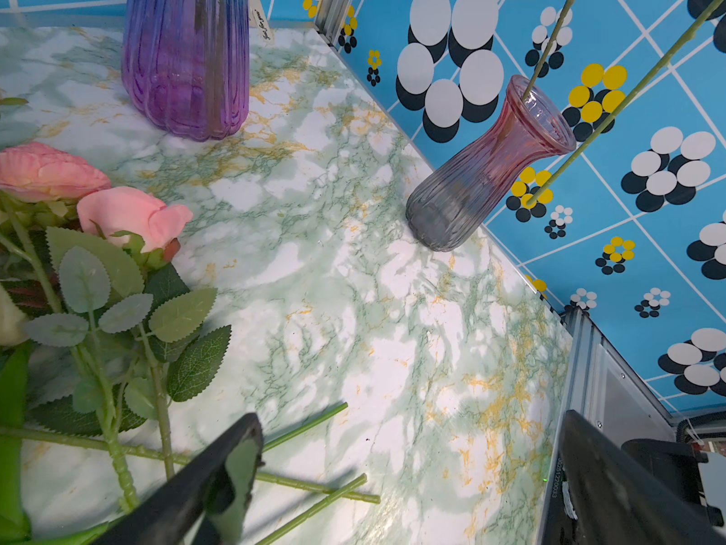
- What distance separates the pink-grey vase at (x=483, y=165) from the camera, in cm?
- It's about 34.0 centimeters away.
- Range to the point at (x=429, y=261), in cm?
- I'd say 43.7 centimeters.
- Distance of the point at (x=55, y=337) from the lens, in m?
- Close to 0.222 meters.
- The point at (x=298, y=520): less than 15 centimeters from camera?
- No.
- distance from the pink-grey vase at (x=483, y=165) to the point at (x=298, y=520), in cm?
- About 36.2 centimeters.
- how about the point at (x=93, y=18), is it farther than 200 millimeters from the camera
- Yes.
